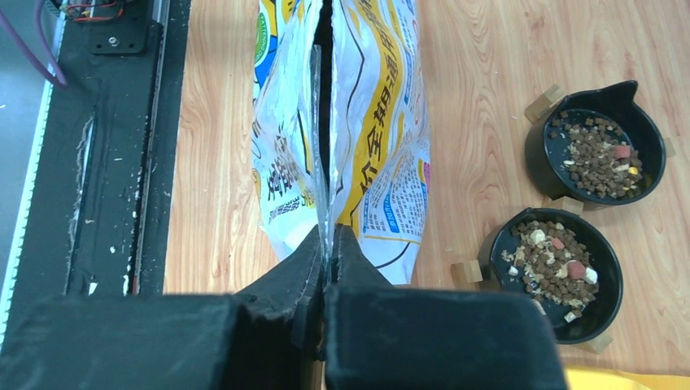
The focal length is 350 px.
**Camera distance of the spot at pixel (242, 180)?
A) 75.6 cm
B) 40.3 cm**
B

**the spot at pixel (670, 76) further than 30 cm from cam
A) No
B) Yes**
B

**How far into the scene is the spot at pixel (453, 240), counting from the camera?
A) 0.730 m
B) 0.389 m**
B

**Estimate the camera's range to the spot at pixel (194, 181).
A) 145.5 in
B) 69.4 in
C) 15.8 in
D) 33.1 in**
C

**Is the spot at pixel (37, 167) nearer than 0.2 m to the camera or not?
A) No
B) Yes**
A

